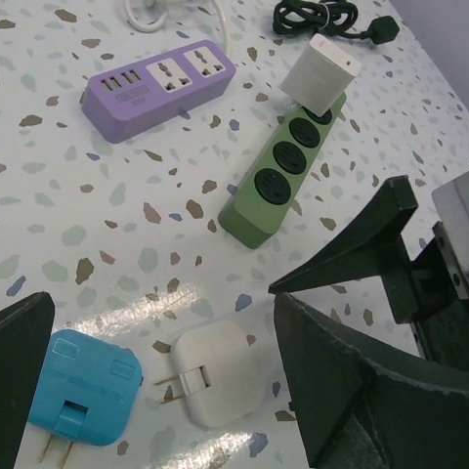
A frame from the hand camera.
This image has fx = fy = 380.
The arm nudges the white plug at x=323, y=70 directly toward the purple power strip at x=130, y=98. In which image direction does the white plug move, left or right? Answer: left
Suppose the white plug gets packed so it sits right over the purple power strip at x=130, y=98. In the photo, does the white plug move left or right? Answer: left
